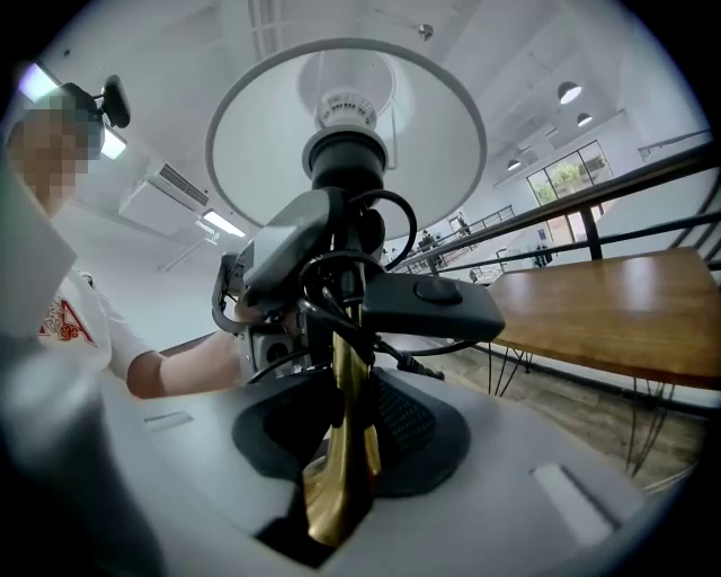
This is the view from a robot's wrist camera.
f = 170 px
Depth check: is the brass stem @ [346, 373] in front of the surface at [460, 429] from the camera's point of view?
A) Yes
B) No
B
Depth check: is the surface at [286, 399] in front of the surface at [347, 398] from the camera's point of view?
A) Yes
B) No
A
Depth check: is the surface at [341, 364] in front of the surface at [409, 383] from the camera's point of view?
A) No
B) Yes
A
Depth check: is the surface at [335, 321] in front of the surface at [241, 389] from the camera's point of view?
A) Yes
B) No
B
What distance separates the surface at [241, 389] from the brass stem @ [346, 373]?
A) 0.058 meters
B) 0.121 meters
A
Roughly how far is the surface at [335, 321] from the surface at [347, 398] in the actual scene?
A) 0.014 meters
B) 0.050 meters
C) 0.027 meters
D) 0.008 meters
B
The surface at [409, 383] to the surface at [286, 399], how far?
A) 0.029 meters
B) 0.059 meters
B
